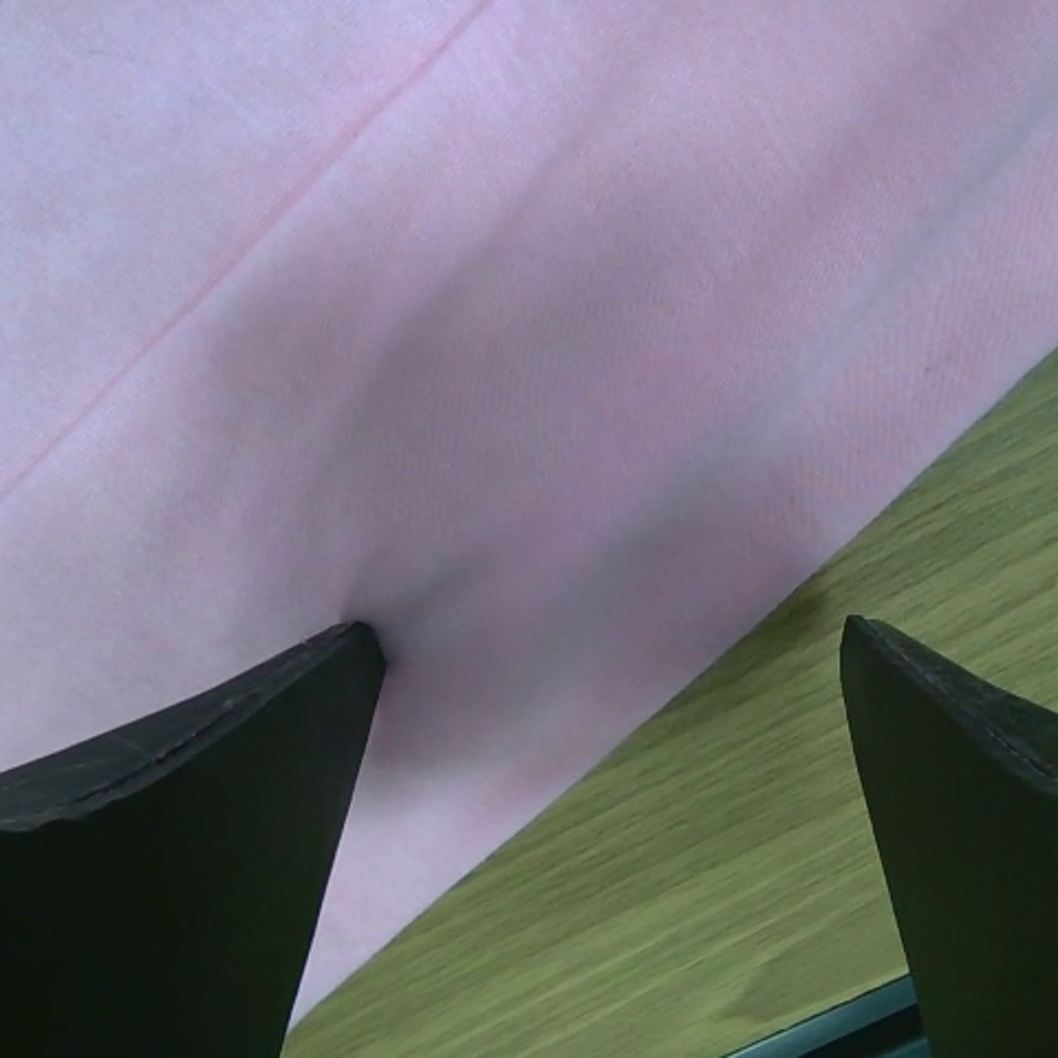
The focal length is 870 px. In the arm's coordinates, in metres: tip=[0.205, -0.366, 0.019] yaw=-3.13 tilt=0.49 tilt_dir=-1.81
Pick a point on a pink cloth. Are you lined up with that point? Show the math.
Pink cloth: at (510, 331)
Where the gripper would land: (604, 619)
Error right in the image ≈ -0.013 m
Error up in the image ≈ 0.052 m
Image right, in the arm's axes = (cos(yaw), sin(yaw)) = (cos(-3.13), sin(-3.13)) = (-1.000, -0.012)
Image up, in the arm's axes = (-sin(yaw), cos(yaw)) = (0.012, -1.000)
Move = error right × image right + error up × image up = -0.013 × (-1.000, -0.012) + 0.052 × (0.012, -1.000) = (0.014, -0.052) m
New position = tip + move = (0.205, -0.366) + (0.014, -0.052) = (0.219, -0.418) m
Length of the move = √(0.014² + (-0.052)²) = 0.054 m
Lined up (within 0.02 m)? 0.054 ≥ 0.02, so no
